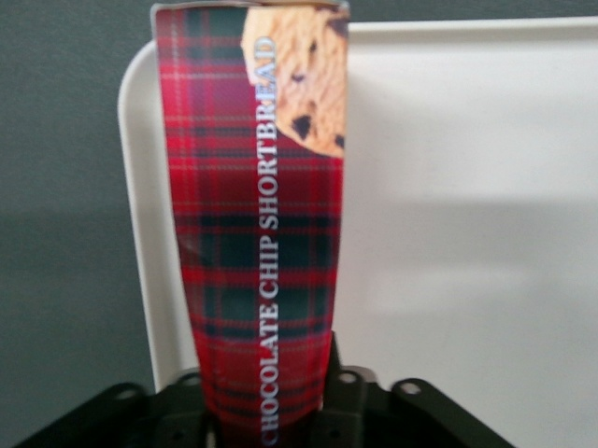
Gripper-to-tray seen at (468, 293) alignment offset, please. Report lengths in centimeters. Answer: 9.2 centimeters to the right, 2.0 centimeters up.
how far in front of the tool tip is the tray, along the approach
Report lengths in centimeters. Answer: 1.2 centimeters.
